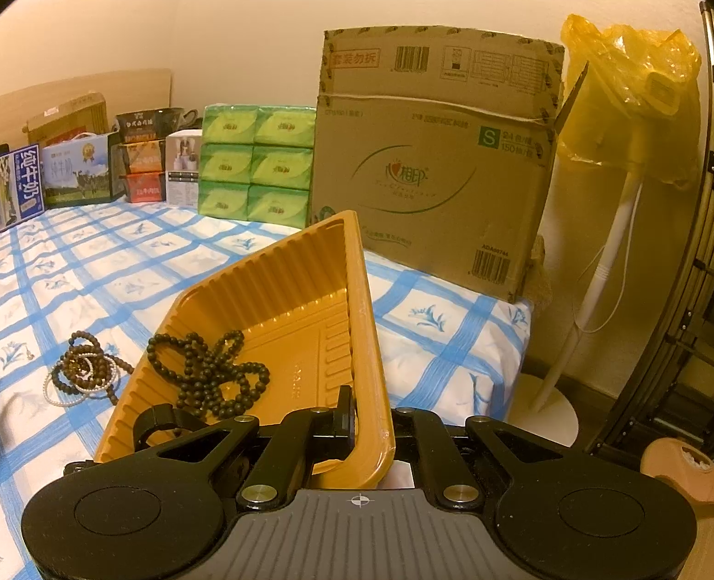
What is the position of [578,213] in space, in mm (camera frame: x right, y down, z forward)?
(606, -220, 788)

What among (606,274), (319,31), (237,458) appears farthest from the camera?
(319,31)

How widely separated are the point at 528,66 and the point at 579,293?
28.76 inches

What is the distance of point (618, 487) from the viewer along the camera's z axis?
43 millimetres

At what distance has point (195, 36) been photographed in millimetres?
1341

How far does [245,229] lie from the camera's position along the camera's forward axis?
2.151ft

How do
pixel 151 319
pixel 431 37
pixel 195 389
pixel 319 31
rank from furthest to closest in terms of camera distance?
pixel 319 31 → pixel 431 37 → pixel 151 319 → pixel 195 389

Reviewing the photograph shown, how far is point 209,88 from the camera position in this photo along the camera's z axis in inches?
56.26

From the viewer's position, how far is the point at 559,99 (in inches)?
13.76

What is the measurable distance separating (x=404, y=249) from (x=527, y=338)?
24.5cm

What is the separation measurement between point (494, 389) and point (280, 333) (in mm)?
237

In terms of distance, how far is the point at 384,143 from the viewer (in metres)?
0.515

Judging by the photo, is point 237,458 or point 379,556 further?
point 237,458

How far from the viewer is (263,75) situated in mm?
1249

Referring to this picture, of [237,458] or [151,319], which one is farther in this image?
[151,319]

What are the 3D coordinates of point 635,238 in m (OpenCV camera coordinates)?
(0.768, -0.158, 0.713)

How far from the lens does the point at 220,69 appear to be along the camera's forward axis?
135.0cm

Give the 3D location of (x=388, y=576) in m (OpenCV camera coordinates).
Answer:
(0.004, 0.039, 0.035)

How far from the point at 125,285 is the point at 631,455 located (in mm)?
1187

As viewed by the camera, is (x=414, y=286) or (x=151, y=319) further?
(x=414, y=286)

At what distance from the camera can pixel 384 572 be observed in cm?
3.6

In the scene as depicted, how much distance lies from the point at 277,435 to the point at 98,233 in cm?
76.2

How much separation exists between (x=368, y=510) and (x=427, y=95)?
52.2 centimetres
